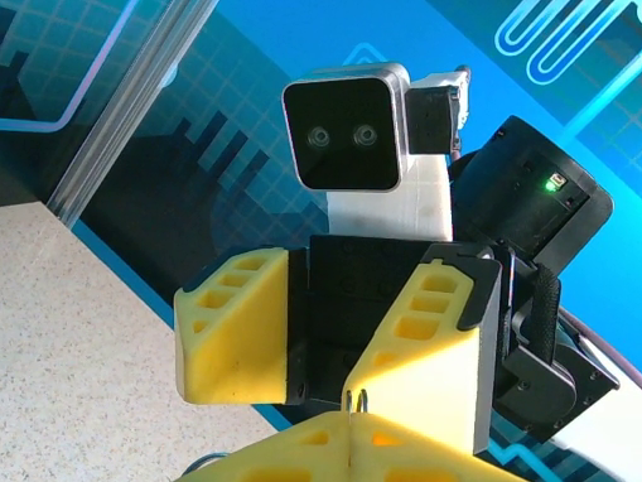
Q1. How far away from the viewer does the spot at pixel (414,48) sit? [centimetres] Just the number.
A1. 64

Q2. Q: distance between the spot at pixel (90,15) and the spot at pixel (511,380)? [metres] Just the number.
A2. 0.63

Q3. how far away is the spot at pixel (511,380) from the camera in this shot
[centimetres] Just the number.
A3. 25

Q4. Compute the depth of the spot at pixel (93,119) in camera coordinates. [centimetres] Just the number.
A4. 76

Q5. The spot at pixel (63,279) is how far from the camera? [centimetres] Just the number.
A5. 71

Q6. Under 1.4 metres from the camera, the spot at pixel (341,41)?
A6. yes

